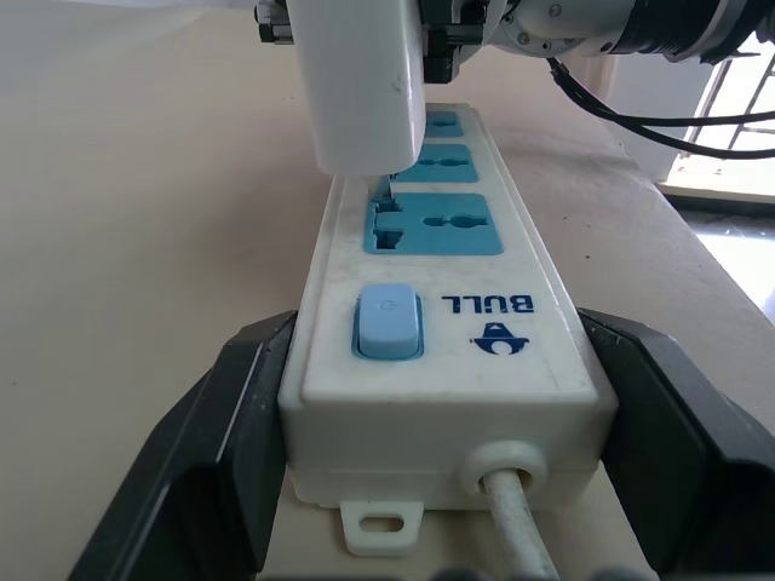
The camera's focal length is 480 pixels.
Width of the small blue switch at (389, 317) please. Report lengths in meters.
Around 0.011 m, I'd say.
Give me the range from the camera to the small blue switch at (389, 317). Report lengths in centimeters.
The small blue switch at (389, 317) sits about 8.8 cm away.
